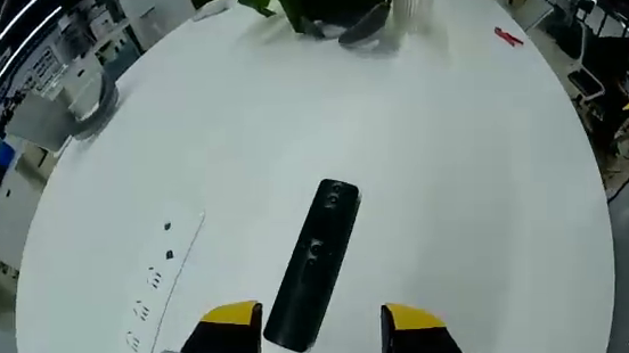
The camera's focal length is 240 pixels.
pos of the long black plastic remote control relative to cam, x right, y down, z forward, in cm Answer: (-1.4, 7.9, 17.9)
